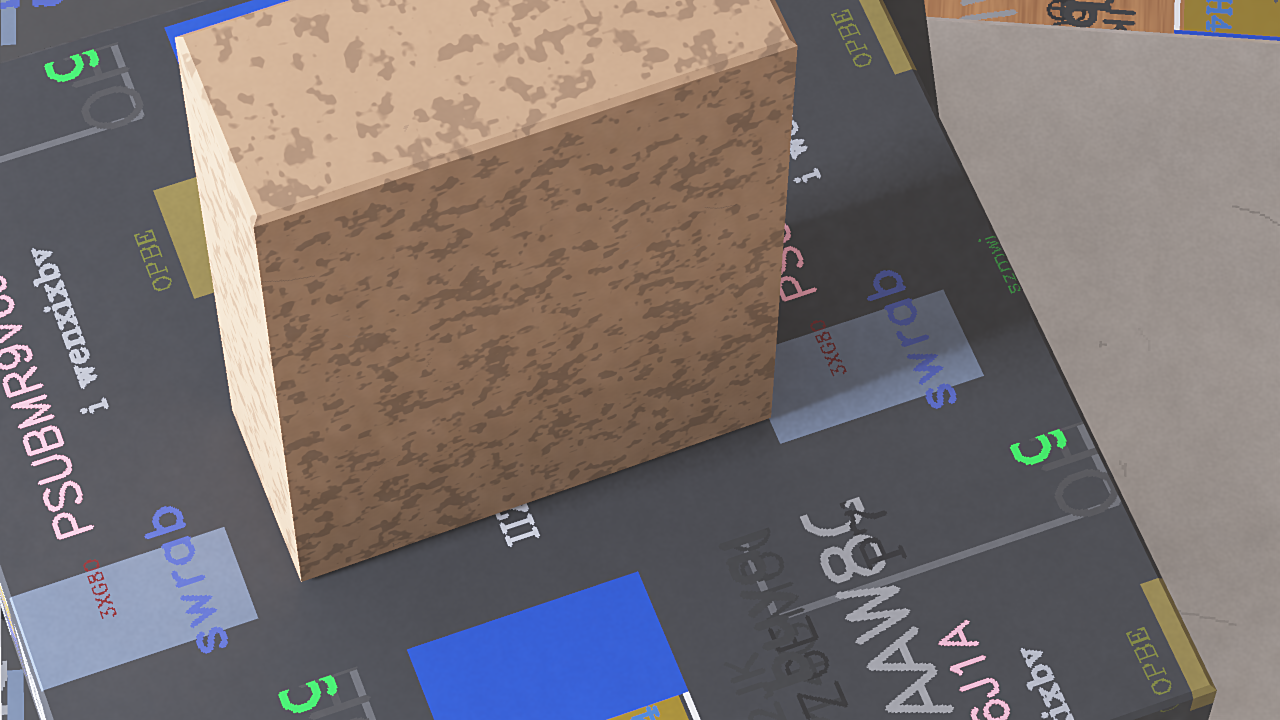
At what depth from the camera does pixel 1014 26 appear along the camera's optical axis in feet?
2.36

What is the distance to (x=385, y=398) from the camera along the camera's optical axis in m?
0.56

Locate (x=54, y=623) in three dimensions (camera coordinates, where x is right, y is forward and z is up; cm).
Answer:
(-7.9, 59.5, -3.5)

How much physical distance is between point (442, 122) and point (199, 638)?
0.10m

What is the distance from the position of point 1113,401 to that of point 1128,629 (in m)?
0.10

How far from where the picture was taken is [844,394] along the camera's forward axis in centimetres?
61.3

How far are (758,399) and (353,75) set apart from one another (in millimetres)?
102

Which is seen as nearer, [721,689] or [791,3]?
[721,689]

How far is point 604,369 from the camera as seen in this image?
0.58 metres

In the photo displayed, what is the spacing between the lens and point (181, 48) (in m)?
0.53

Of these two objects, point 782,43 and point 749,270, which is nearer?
point 782,43

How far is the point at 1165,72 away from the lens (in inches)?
28.18

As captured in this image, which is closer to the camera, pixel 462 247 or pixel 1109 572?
pixel 462 247

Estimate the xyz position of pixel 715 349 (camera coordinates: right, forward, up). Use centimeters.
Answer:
(1.0, 58.6, 0.1)

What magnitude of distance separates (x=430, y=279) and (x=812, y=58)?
11.5 centimetres

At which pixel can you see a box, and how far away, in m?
(486,246), 0.540 m

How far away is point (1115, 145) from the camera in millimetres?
709

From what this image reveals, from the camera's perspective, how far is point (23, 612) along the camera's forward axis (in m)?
0.60
